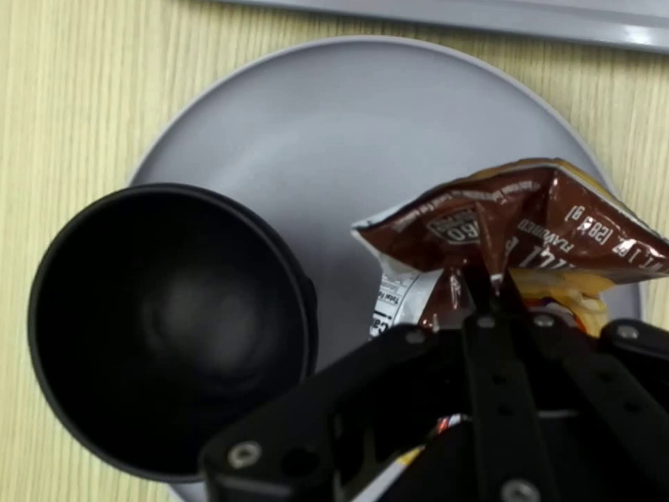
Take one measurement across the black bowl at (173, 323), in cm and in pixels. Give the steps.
True size ≈ 12.1 cm
Edges: (61, 420), (266, 225)
Size in the image = √((266 - 61)² + (420 - 225)²) = 283 px
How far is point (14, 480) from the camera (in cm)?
28.8
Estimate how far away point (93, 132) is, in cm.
27.3
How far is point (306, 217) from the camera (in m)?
0.26
